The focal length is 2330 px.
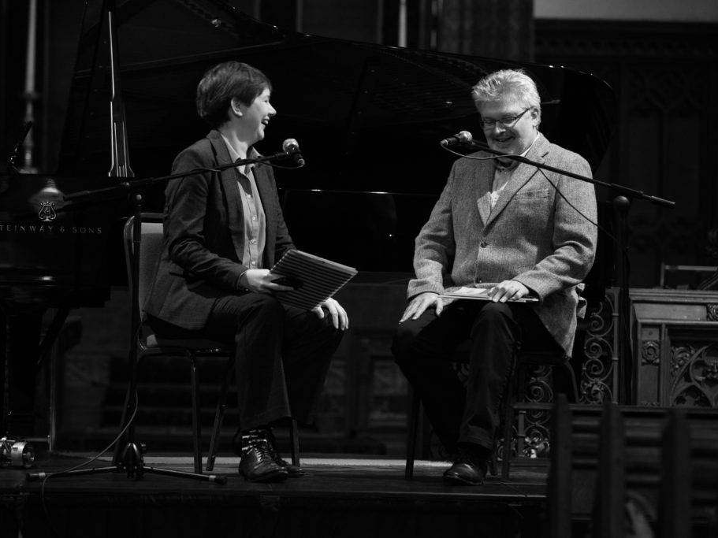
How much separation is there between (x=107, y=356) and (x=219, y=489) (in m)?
8.84

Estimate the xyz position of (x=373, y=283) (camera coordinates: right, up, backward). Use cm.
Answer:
(5, -5, -835)

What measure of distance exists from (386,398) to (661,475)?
10058 mm

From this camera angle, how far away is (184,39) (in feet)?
28.6

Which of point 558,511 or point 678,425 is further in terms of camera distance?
point 558,511

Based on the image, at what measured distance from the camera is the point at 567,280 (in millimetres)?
6292

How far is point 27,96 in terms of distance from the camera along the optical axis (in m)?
13.8

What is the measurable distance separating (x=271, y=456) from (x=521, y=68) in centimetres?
317

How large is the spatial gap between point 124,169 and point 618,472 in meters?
4.11

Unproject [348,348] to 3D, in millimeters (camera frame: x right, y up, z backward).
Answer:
(-58, -454, -13297)

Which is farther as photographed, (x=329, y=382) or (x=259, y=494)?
(x=329, y=382)

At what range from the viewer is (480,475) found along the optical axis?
595 cm

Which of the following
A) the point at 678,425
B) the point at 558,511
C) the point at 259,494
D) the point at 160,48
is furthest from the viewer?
the point at 160,48

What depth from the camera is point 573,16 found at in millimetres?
14554

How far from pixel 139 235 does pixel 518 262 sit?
113 cm

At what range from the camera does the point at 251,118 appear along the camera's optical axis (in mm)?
6549

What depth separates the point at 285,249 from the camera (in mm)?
6827

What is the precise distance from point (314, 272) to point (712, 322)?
9.73ft

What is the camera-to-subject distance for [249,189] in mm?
6600

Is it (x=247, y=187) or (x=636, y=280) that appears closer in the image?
(x=247, y=187)

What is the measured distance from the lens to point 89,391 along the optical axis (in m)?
14.0

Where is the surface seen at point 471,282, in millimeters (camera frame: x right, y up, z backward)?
(317, -38, -6564)

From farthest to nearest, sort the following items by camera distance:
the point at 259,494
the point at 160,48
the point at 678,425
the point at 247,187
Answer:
1. the point at 160,48
2. the point at 247,187
3. the point at 259,494
4. the point at 678,425
